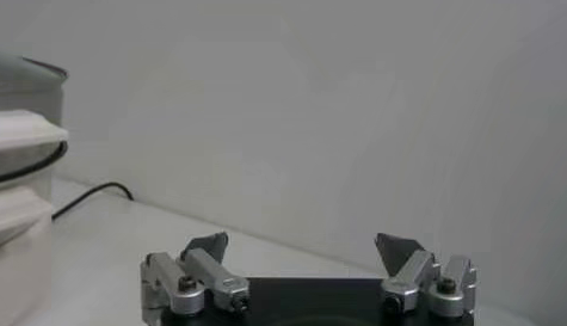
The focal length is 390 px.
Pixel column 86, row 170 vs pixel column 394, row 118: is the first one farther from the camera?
Yes
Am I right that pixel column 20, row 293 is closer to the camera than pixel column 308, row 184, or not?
Yes
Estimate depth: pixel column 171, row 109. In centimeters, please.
~60.9 cm
